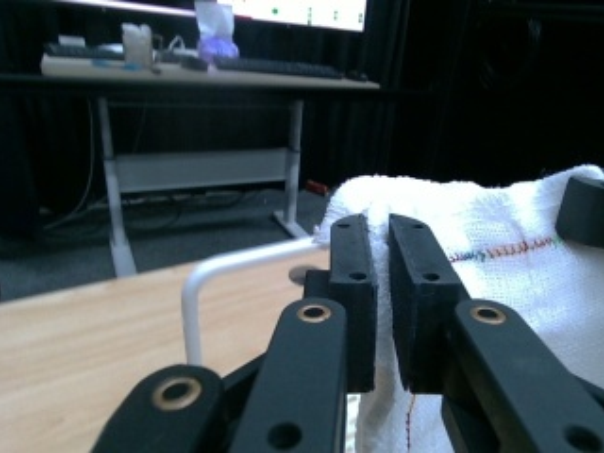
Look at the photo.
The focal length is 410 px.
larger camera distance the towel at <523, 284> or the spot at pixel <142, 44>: the spot at pixel <142, 44>
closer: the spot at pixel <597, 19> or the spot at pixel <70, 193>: the spot at pixel <597, 19>
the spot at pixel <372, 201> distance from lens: 10.7cm
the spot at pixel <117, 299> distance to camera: 46.3cm
